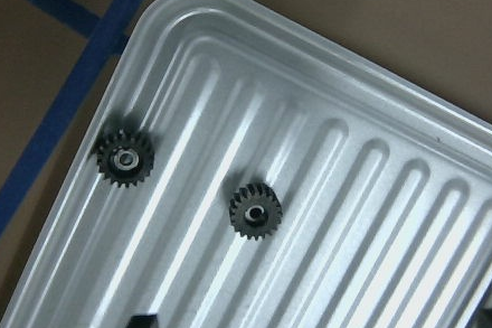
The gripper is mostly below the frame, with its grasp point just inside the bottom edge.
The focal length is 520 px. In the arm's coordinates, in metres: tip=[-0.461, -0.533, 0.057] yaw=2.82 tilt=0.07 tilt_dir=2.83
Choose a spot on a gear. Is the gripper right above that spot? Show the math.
Gear: at (255, 208)
Spot straight below the gripper: (293, 253)
Gap right in the image ≈ -0.017 m
Gap up in the image ≈ 0.022 m
Image right, in the arm's axes = (cos(yaw), sin(yaw)) = (cos(2.82), sin(2.82)) = (-0.949, 0.316)
Image up, in the arm's axes = (-sin(yaw), cos(yaw)) = (-0.316, -0.949)
Move = gap right * image right + gap up * image up = -0.017 * (-0.949, 0.316) + 0.022 * (-0.316, -0.949) = (0.009, -0.026) m
Goal = tip + move = (-0.461, -0.533) + (0.009, -0.026) = (-0.452, -0.559) m
Distance to move = sqrt(0.009^2 + (-0.026)^2) = 0.028 m
Lined up (within 0.02 m)? 0.028 >= 0.02, so no
